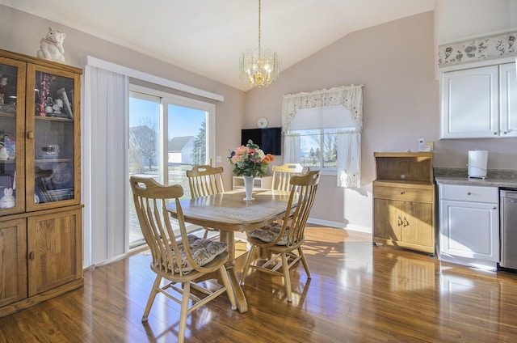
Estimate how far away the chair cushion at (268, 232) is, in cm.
233.4
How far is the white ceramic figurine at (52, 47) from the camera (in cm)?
218.4
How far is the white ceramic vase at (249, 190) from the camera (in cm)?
251.6
